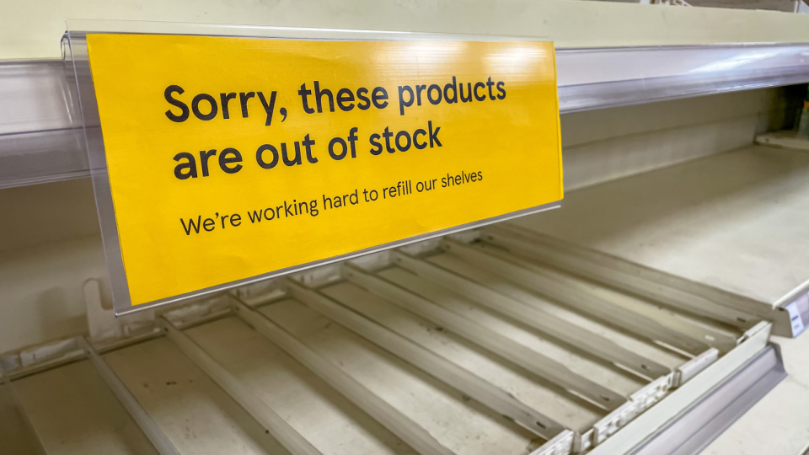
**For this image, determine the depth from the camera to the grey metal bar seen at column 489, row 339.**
0.439m

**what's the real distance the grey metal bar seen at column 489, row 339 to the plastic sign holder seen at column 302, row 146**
0.233m

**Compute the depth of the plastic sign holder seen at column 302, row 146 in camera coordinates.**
0.258m

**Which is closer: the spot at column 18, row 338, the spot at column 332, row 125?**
The spot at column 332, row 125

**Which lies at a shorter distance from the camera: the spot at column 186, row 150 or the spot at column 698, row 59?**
The spot at column 186, row 150

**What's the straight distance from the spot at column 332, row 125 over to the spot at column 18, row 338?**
0.296m

